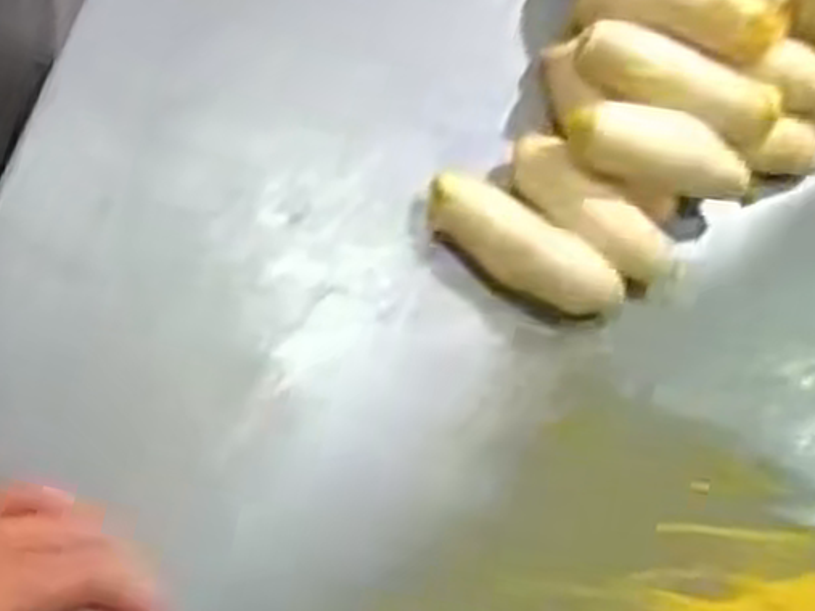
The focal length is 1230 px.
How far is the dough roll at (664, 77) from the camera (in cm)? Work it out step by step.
Edges: (573, 42), (777, 121)
Physical size ≈ 9.8 cm
Apparent size = sqrt((777 - 573)^2 + (121 - 42)^2) = 219 px
Depth = focal length * physical size / apparent size = 1230 * 9.8 / 219 = 55.0 cm
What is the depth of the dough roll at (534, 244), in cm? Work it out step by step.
Edges: (427, 191), (615, 311)
Physical size ≈ 10.0 cm
Apparent size = sqrt((615 - 427)^2 + (311 - 191)^2) = 223 px
Depth = focal length * physical size / apparent size = 1230 * 10.0 / 223 = 55.2 cm
